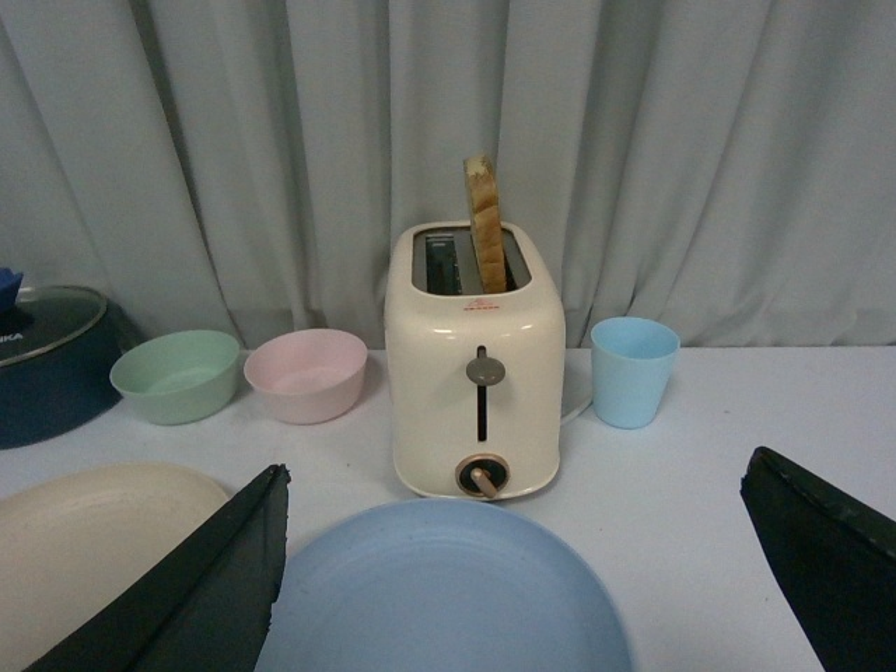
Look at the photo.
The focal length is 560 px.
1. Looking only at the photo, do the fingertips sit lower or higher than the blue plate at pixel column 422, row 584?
higher
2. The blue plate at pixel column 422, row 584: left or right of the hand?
left
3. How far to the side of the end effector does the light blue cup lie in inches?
right: 5.8 inches
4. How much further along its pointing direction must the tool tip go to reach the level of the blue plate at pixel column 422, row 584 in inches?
6.3 inches
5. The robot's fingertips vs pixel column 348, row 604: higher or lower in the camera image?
higher
